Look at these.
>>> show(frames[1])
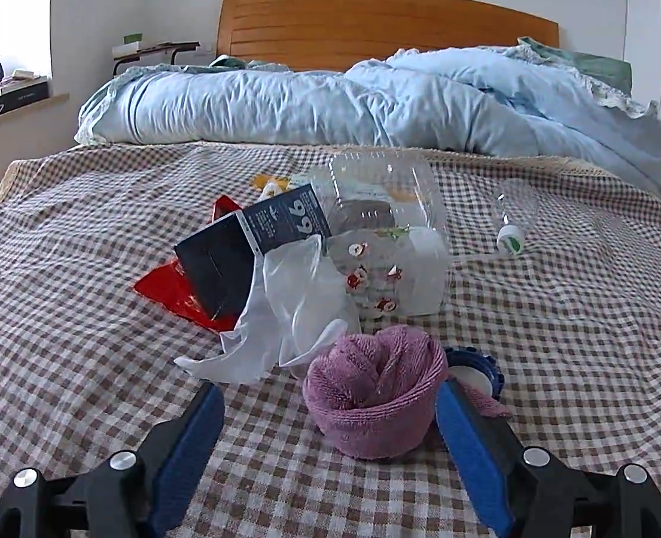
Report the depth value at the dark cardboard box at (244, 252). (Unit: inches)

8.6 in

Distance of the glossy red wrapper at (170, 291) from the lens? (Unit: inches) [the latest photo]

9.8 in

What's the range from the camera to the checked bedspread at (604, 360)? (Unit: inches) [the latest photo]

9.4 in

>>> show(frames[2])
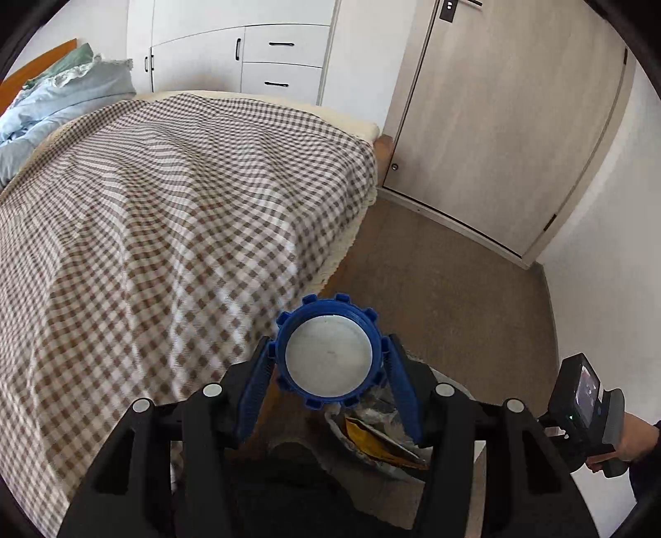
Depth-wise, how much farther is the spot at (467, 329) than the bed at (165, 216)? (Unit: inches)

21.0 in

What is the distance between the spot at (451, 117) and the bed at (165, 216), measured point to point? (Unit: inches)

38.9 in

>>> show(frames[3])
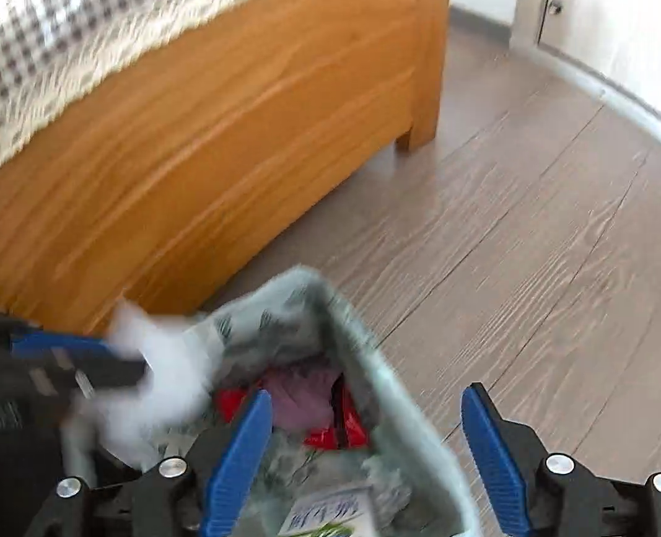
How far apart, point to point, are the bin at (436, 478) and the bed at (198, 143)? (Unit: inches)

13.0 in

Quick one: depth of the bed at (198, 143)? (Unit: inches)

12.4 in

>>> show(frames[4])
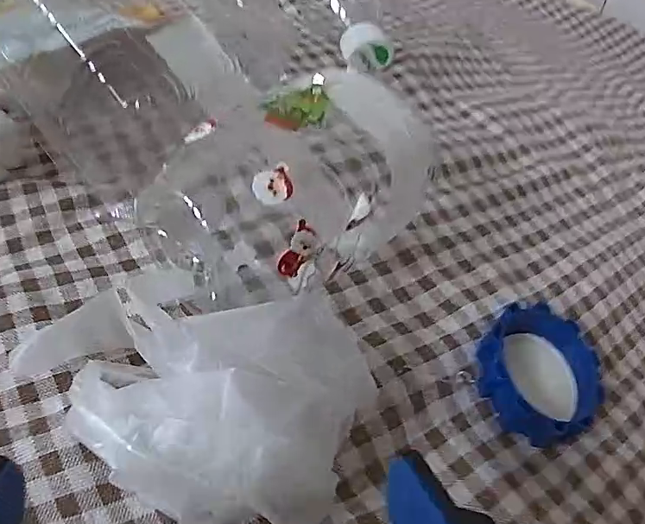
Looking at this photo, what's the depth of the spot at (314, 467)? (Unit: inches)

5.2 in

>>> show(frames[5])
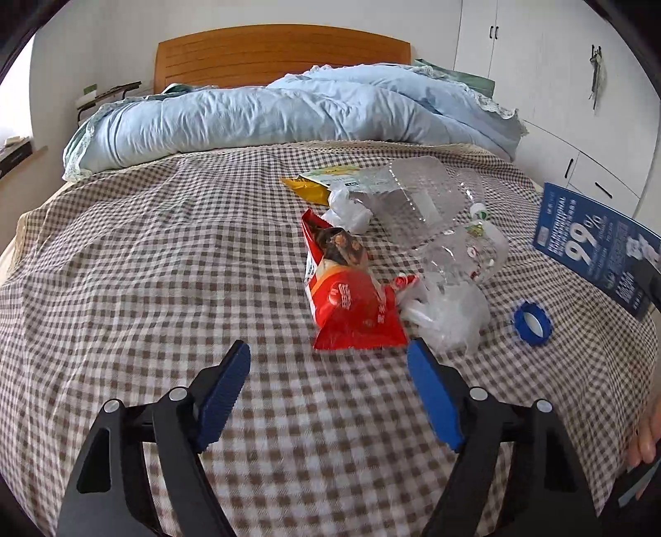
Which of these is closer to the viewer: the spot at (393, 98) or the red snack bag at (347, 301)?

the red snack bag at (347, 301)

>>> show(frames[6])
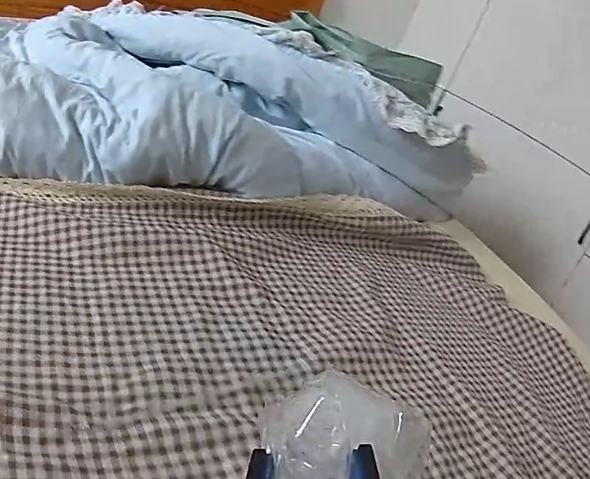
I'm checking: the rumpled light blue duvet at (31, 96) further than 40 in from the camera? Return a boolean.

false

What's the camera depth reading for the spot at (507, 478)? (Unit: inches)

16.2 in

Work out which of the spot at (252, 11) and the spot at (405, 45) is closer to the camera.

the spot at (252, 11)

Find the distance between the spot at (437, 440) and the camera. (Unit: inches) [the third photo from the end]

6.5 in

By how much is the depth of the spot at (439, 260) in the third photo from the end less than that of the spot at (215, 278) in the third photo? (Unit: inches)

9.3 in

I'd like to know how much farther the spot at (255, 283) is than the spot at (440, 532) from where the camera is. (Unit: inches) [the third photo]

12.0 in

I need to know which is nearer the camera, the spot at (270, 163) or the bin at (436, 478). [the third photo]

the bin at (436, 478)

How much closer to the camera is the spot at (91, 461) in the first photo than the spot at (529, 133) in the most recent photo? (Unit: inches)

52.9 in

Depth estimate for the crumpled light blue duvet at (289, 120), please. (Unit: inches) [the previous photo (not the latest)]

19.4 in

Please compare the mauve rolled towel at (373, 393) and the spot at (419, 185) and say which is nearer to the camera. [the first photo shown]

the mauve rolled towel at (373, 393)

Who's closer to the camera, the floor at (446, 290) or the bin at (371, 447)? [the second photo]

the bin

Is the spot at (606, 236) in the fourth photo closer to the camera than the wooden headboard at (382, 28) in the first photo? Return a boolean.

true

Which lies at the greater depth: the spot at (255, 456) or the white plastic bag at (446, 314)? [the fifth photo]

the white plastic bag at (446, 314)

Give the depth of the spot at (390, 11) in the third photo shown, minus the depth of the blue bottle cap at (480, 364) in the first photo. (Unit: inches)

5.4 in

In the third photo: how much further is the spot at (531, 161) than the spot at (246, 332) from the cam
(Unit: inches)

10.6 in

